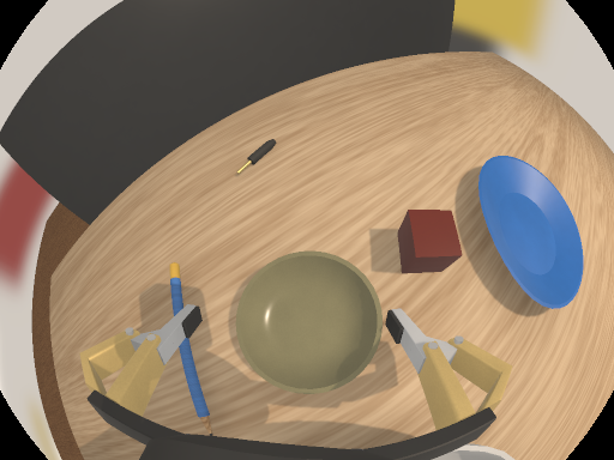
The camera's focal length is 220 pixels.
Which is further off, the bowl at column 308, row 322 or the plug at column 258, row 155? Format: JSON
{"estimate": "plug"}
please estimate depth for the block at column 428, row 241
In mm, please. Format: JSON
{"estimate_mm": 110}
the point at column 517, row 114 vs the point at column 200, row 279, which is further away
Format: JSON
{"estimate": "point at column 517, row 114"}
